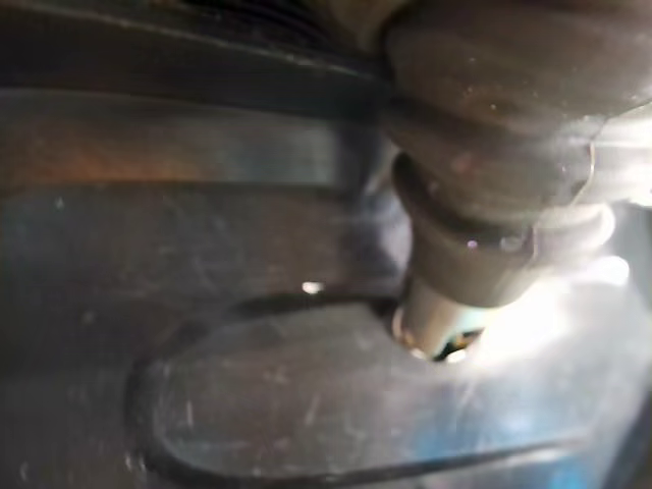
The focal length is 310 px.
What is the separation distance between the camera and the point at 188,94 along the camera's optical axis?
87mm

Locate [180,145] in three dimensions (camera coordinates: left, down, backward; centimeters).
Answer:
(4.6, -3.2, -9.2)

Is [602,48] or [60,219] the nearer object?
[602,48]

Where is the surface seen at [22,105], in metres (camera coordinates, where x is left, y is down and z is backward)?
(0.084, -0.040, -0.082)

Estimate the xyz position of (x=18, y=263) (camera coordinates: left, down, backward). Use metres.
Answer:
(0.087, 0.002, -0.085)

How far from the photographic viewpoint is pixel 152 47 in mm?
74

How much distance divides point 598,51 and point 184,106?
95 mm

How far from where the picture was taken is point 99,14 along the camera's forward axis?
7.3 cm

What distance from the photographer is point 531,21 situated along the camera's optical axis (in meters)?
0.039

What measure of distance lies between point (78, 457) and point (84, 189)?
0.076 metres

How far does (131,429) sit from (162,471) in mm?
15

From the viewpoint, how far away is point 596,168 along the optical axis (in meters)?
0.049

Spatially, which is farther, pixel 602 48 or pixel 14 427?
pixel 14 427

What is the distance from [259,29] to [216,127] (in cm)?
3.1

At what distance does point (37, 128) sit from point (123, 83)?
2.7 cm

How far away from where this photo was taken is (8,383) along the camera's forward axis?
8.3 centimetres

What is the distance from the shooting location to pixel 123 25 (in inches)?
2.81

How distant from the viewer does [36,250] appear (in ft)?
0.282

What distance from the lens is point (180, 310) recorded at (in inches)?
3.61
